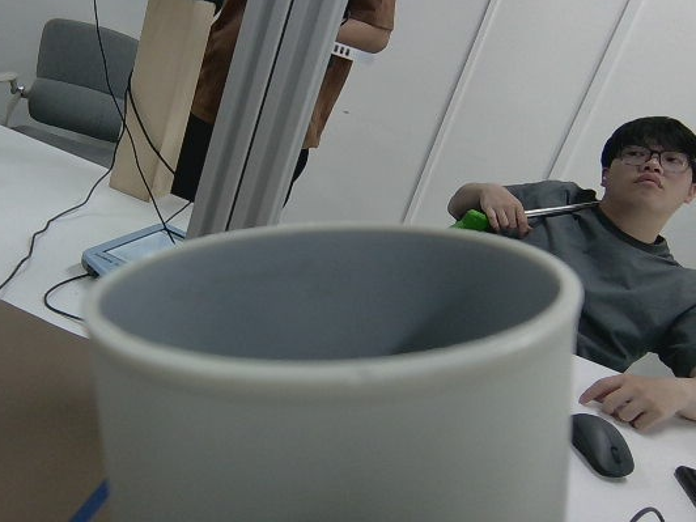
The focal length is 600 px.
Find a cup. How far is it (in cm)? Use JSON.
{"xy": [346, 372], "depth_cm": 7.8}
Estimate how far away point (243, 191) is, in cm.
44.5
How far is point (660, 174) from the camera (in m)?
1.246
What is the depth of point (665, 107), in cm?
204.3
